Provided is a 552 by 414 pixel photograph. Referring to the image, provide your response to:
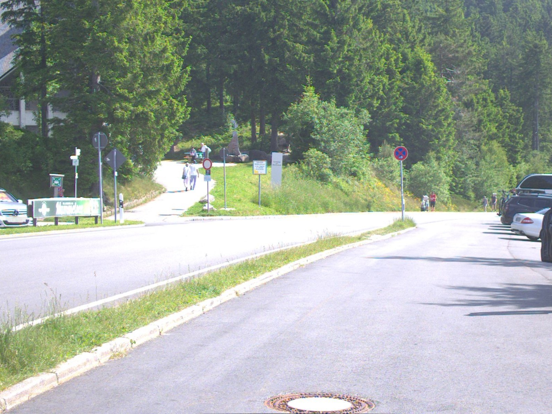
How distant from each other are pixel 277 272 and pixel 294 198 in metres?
52.2

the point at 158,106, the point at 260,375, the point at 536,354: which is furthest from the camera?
the point at 158,106

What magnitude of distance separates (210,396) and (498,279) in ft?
38.3

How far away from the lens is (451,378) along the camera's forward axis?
9.51 m

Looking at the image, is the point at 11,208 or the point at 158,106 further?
the point at 158,106

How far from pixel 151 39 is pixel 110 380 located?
167 ft

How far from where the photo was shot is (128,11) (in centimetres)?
5866

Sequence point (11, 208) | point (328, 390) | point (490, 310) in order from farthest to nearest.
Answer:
point (11, 208)
point (490, 310)
point (328, 390)

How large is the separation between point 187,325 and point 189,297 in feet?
5.46

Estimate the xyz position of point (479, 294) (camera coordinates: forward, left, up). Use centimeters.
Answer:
(1672, -287, -123)

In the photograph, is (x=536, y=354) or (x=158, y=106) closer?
(x=536, y=354)

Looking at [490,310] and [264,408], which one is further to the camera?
[490,310]

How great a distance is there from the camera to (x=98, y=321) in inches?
446

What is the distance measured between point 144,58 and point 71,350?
1984 inches

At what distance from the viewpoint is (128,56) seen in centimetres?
5689

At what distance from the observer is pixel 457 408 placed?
27.1 feet

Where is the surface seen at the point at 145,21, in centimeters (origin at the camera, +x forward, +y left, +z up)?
(5820, 641, 908)

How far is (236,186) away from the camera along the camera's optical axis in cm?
7215

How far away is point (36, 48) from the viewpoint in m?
71.4

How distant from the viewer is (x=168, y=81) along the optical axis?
2384 inches

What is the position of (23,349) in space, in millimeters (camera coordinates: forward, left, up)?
(8824, 1875, -1051)

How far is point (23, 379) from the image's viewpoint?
8.50m

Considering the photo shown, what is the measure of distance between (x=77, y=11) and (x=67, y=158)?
737 cm
